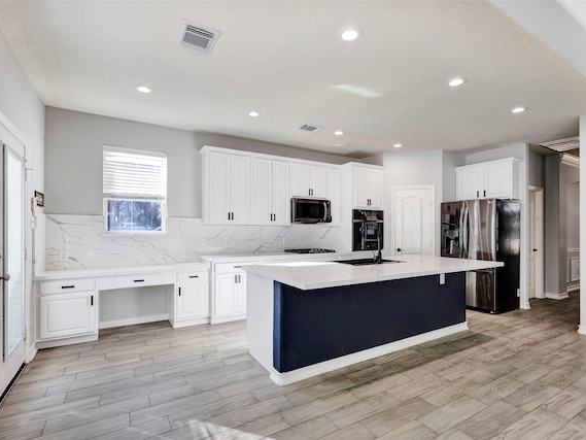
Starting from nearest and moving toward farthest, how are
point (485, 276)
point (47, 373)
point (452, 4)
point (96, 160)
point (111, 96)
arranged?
point (452, 4) → point (47, 373) → point (111, 96) → point (96, 160) → point (485, 276)

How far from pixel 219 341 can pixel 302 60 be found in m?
3.06

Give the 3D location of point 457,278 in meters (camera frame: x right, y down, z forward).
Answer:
(2.12, 0.75, 4.02)

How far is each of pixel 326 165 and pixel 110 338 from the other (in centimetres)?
409

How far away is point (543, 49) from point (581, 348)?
10.4 feet

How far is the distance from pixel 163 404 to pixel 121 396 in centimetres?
40

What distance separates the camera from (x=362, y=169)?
18.7 ft

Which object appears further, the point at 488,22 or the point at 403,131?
the point at 403,131

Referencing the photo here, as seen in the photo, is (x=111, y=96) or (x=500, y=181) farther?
(x=500, y=181)

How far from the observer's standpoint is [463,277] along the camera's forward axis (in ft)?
13.4

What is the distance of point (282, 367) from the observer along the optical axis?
2635mm

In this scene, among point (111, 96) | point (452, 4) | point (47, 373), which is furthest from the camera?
point (111, 96)

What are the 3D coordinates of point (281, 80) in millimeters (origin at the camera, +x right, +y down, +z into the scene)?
(-110, -1358, 3054)

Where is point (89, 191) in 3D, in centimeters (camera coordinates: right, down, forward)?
(-263, -37, 403)

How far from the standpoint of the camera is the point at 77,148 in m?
3.96

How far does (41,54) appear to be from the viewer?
2616 mm

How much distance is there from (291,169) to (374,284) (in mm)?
2610

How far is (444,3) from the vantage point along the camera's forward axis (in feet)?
6.49

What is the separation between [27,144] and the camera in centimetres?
299

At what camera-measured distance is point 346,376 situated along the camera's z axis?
2774 millimetres

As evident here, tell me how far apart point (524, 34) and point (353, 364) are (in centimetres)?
304

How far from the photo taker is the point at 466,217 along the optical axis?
5.20 m

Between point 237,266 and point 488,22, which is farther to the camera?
point 237,266
